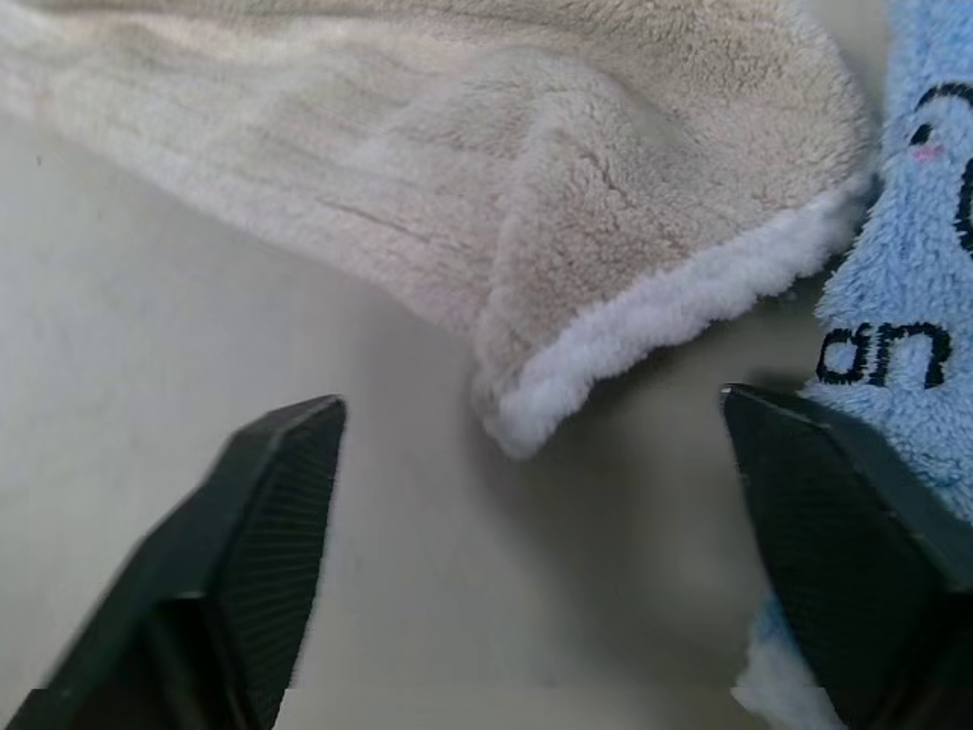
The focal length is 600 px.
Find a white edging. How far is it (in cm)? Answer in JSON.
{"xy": [666, 307], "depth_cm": 9.1}
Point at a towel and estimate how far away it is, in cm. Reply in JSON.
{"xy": [579, 181], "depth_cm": 10.1}
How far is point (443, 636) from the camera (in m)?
0.106
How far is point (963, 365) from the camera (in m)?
0.080
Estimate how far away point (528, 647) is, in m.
0.102
